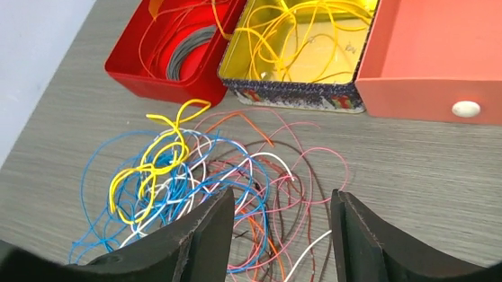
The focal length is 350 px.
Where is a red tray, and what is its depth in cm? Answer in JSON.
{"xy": [199, 83], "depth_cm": 42.4}
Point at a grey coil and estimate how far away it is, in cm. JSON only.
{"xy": [201, 36], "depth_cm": 51.8}
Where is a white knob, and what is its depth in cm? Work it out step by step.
Position in the image: (464, 110)
Opposite edges: (452, 109), (480, 109)
Apparent size = 480 - 452 = 28 px
True size: about 2.2 cm
Depth = focal length * true size / apparent size = 350 * 2.2 / 28 = 27.5 cm
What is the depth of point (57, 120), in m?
0.600
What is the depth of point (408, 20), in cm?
39.3
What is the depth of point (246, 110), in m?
0.437
